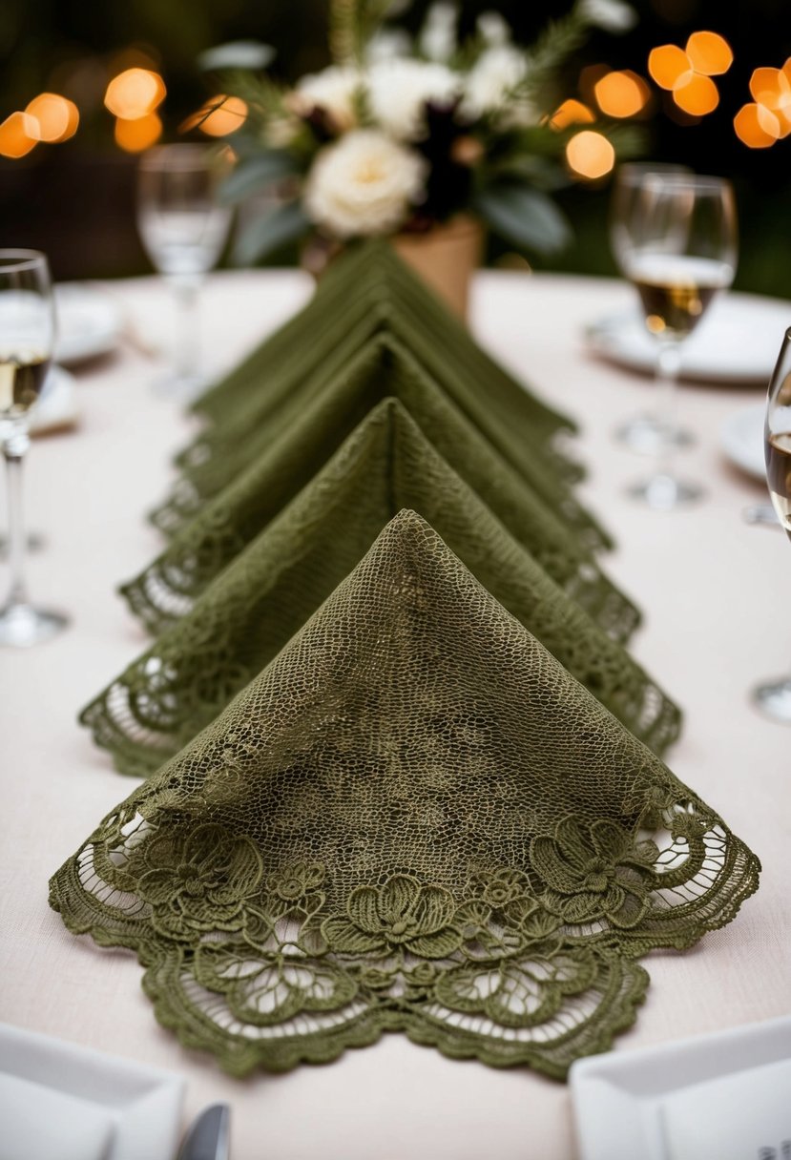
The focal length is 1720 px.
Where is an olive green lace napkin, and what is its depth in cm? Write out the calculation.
Pixel: (405, 842)
Endpoints: (52, 882), (712, 814)
Apparent span = √((712 − 52)² + (882 − 814)²) = 663 px
Real span ≈ 26.7 cm
Distance = focal length × real span ÷ apparent span = 1720 × 26.7 ÷ 663 = 69.3 cm
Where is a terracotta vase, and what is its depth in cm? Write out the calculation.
Pixel: (425, 257)
Endpoints: (304, 252), (480, 258)
Apparent span = √((480 − 304)² + (258 − 252)²) = 176 px
Real span ≈ 12.2 cm
Distance = focal length × real span ÷ apparent span = 1720 × 12.2 ÷ 176 = 119.2 cm
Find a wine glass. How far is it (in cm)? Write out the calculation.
Pixel: (676, 289)
Endpoints: (660, 509), (685, 176)
Apparent span = √((685 − 660)² + (509 − 176)²) = 334 px
Real span ≈ 20.0 cm
Distance = focal length × real span ÷ apparent span = 1720 × 20.0 ÷ 334 = 103.0 cm
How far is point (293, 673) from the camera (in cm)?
69.1
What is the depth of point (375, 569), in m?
0.697
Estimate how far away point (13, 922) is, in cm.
69.1
